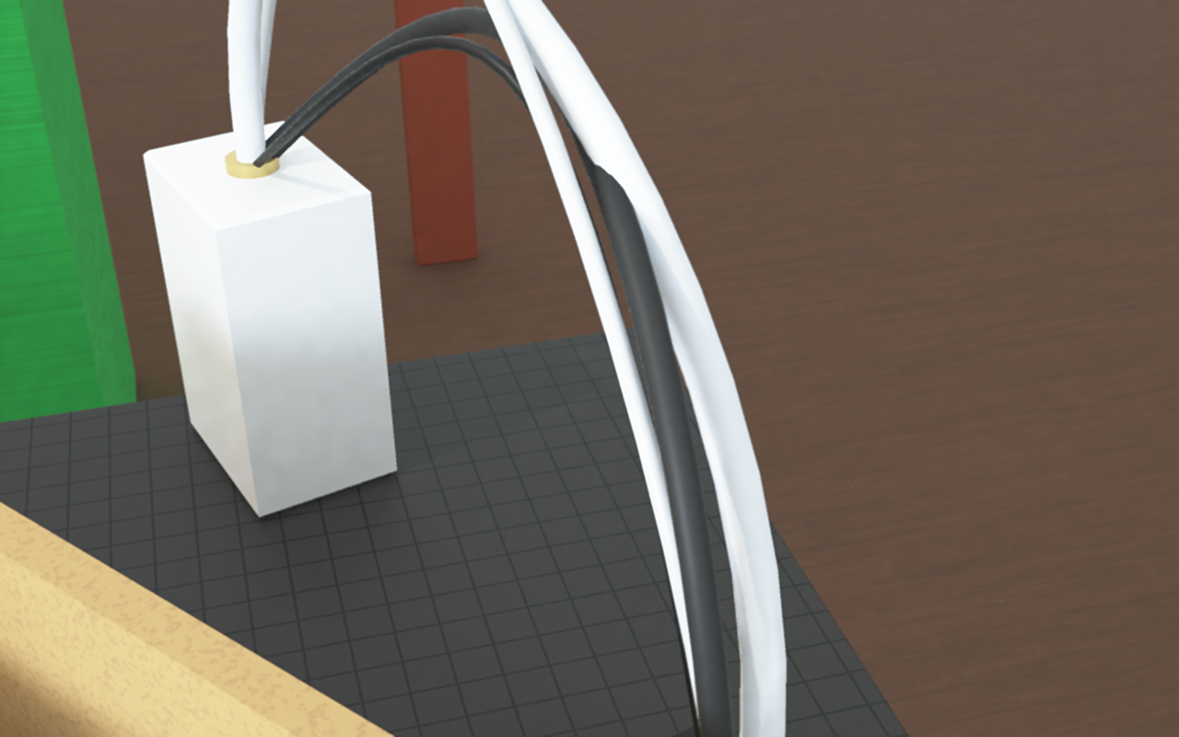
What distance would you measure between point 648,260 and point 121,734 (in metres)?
0.187

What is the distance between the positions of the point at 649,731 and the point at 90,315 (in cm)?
134.5

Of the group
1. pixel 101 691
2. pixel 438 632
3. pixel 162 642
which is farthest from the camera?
pixel 438 632

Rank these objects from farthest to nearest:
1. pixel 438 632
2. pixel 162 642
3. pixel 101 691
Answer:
pixel 438 632 → pixel 101 691 → pixel 162 642

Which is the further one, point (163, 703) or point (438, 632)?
point (438, 632)

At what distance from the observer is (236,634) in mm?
548

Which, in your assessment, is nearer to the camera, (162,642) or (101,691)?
(162,642)

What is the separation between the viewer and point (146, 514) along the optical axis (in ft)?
2.008

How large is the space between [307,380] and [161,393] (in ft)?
5.706

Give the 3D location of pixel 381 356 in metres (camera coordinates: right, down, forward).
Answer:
(-0.083, -0.005, 0.604)

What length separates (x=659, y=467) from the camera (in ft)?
1.176

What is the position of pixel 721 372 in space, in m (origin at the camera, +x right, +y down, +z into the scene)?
(0.032, 0.001, 0.370)

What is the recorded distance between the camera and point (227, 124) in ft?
10.379

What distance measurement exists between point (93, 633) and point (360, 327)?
0.752ft

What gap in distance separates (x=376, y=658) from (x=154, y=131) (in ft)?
9.165

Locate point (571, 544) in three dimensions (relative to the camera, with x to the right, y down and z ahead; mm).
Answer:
(-7, 69, 591)

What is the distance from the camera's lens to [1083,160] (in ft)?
9.655

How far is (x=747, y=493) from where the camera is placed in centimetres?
36.9

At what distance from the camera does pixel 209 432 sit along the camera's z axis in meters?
0.641

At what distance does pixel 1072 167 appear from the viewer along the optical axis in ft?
9.570

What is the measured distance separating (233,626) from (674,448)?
263 millimetres

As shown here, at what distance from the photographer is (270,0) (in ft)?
1.829

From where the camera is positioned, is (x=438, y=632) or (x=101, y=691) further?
(x=438, y=632)
